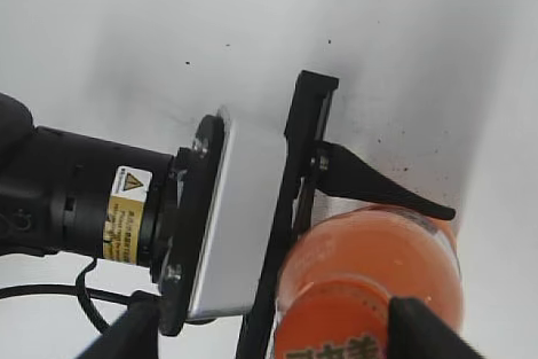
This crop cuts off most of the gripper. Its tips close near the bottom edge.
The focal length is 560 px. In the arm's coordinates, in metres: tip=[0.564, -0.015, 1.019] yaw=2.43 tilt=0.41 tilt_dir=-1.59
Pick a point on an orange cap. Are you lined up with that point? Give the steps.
Orange cap: at (331, 337)
Going straight down, the gripper lands at: (284, 330)
Gap right in the picture ≈ 0.011 m
Gap up in the picture ≈ -0.001 m
Picture right, in the arm's axes = (cos(yaw), sin(yaw)) = (cos(2.43), sin(2.43)) = (-0.757, 0.653)
Picture up, in the arm's axes = (-sin(yaw), cos(yaw)) = (-0.653, -0.757)
Move = gap right × picture right + gap up × picture up = 0.011 × (-0.757, 0.653) + (-0.001) × (-0.653, -0.757) = (-0.008, 0.008) m
New position = tip + move = (0.564, -0.015) + (-0.008, 0.008) = (0.556, -0.007) m
Length of the move = √((-0.008)² + 0.008²) = 0.011 m
Lined up (within 0.02 m)? 0.011 < 0.02, so yes
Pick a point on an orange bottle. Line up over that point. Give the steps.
Orange bottle: at (370, 256)
Going straight down, the gripper lands at: (284, 330)
Gap right in the picture ≈ 0.016 m
Gap up in the picture ≈ 0.011 m
Picture right, in the arm's axes = (cos(yaw), sin(yaw)) = (cos(2.43), sin(2.43)) = (-0.757, 0.653)
Picture up, in the arm's axes = (-sin(yaw), cos(yaw)) = (-0.653, -0.757)
Move = gap right × picture right + gap up × picture up = 0.016 × (-0.757, 0.653) + 0.011 × (-0.653, -0.757) = (-0.019, 0.002) m
New position = tip + move = (0.564, -0.015) + (-0.019, 0.002) = (0.545, -0.013) m
Length of the move = √((-0.019)² + 0.002²) = 0.019 m
Lined up to begin with (within 0.02 m)? 0.019 < 0.02, so yes
